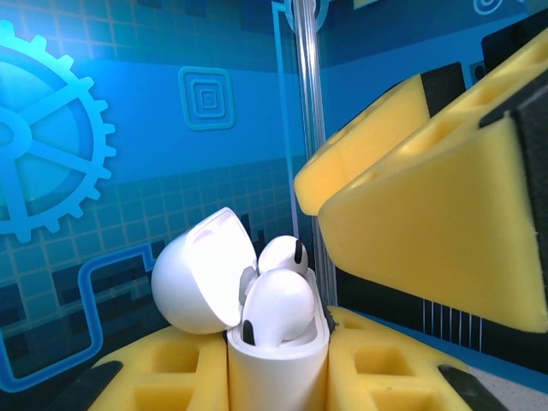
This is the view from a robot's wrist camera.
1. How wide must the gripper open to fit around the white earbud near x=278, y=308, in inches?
0.5 inches
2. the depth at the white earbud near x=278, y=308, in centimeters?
6.5 centimeters
